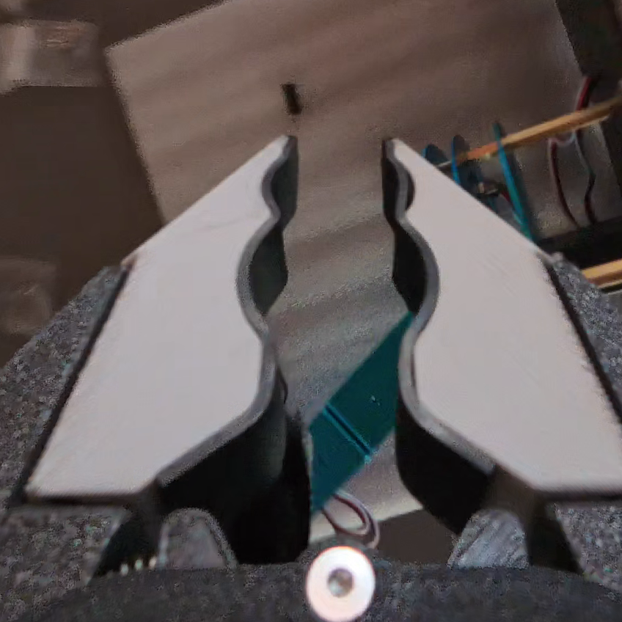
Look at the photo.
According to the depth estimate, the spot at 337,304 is 0.31 m from the camera.
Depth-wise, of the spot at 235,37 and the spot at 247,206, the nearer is the spot at 247,206.
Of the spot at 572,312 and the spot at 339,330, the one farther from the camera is the spot at 339,330.
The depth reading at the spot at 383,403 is 0.23 m.
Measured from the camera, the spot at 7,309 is 0.34 m away.
